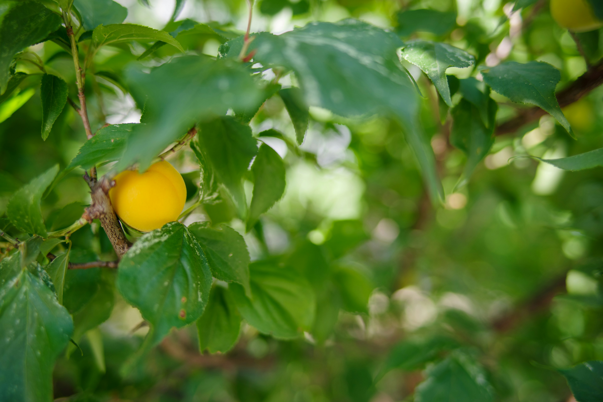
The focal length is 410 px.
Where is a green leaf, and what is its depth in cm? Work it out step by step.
Position in the image: (349, 75)
Endpoints: (259, 34), (441, 189)
Span in pixels = sqrt((441 - 259)^2 + (189 - 34)^2) = 239 px
True span: about 7.9 cm
Distance = focal length * true span / span in pixels = 410 * 7.9 / 239 = 13.6 cm
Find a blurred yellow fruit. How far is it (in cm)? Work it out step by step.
Position in the image: (149, 196)
Endpoints: (113, 206), (186, 186)
Span in pixels = sqrt((186 - 113)^2 + (206 - 186)^2) = 76 px
True span: about 3.5 cm
Distance = focal length * true span / span in pixels = 410 * 3.5 / 76 = 18.9 cm
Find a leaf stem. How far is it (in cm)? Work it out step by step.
Position in the image: (69, 229)
Endpoints: (48, 238), (87, 220)
Span in pixels = sqrt((87 - 48)^2 + (238 - 220)^2) = 43 px
True span: about 2.0 cm
Distance = focal length * true span / span in pixels = 410 * 2.0 / 43 = 19.1 cm
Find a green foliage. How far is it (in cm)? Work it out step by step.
Position in the image: (166, 278)
Endpoints: (164, 226), (167, 332)
Span in pixels = sqrt((167 - 164)^2 + (332 - 226)^2) = 106 px
True span: about 4.4 cm
Distance = focal length * true span / span in pixels = 410 * 4.4 / 106 = 17.0 cm
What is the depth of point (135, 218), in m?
0.190
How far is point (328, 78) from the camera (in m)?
0.132
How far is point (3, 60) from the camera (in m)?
0.183
